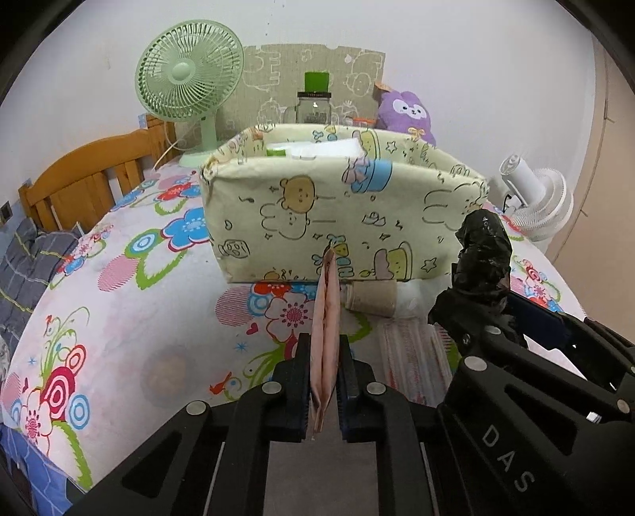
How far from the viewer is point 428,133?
46.3 centimetres

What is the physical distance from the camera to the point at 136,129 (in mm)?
452

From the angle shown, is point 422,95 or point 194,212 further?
point 422,95

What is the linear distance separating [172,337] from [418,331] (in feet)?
0.577

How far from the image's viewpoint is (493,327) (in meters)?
0.072

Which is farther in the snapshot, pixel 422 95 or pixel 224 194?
pixel 422 95

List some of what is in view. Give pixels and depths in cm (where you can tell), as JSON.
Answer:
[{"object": "wooden chair", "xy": [91, 179]}, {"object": "clear striped packet", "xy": [413, 353]}, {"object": "cardboard tube", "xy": [371, 298], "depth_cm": 17.0}, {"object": "cartoon-print fabric box", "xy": [341, 214], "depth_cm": 14.4}, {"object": "flat pink packet", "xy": [326, 330], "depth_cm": 9.8}]

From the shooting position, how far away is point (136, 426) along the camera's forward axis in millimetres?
96

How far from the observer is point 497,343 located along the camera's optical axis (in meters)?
0.062

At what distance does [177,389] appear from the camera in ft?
0.396

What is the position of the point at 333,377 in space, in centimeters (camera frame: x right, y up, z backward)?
(0.5, -3.8, -8.9)

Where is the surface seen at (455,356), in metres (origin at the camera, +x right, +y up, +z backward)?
(0.094, -0.055, -0.146)

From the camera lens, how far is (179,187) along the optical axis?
0.346 meters

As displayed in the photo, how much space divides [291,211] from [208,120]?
462 mm

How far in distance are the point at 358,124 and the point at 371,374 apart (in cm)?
55.0

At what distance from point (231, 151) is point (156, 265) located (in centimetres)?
13.2

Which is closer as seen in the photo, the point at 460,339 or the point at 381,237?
the point at 460,339

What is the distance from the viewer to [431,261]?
0.175 meters
